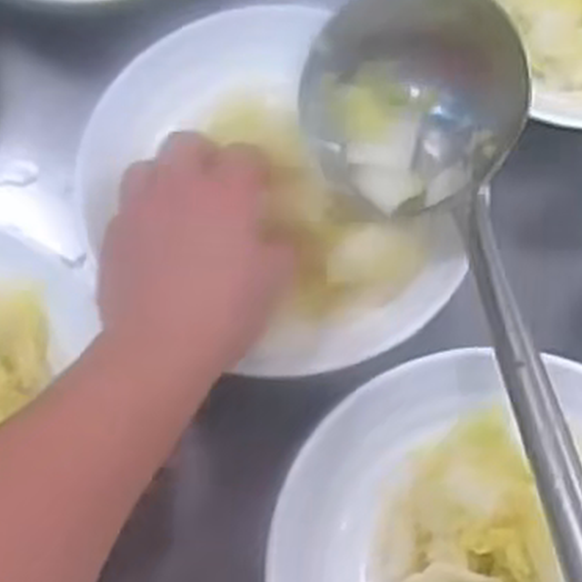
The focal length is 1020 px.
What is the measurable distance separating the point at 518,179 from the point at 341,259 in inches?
5.56

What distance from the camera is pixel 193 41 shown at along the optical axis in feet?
1.959

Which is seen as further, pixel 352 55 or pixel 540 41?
pixel 540 41

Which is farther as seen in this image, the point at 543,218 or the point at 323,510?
the point at 543,218

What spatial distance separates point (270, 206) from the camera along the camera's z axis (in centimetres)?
53.1

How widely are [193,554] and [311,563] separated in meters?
0.072

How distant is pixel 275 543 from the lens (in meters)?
0.498

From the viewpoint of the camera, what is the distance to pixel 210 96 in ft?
1.968

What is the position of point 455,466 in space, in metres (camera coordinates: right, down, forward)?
(0.081, 0.086, 0.511)

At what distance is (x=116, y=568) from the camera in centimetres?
53.9

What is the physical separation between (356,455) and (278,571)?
7.0cm

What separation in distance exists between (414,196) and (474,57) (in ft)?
0.252

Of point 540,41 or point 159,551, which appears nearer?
point 159,551

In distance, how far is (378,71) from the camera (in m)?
0.541

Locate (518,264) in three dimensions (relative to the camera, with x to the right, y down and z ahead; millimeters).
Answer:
(136, -16, 620)

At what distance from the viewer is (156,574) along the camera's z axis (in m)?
0.536

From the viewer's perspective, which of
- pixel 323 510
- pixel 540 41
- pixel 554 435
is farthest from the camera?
pixel 540 41

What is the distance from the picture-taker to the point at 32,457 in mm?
363

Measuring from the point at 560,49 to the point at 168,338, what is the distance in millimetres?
319

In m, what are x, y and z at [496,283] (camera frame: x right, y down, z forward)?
(0.091, -0.004, 0.460)

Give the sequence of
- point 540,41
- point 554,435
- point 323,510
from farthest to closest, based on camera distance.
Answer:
point 540,41 > point 323,510 > point 554,435

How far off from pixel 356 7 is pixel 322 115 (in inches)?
2.31

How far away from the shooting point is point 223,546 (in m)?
0.541
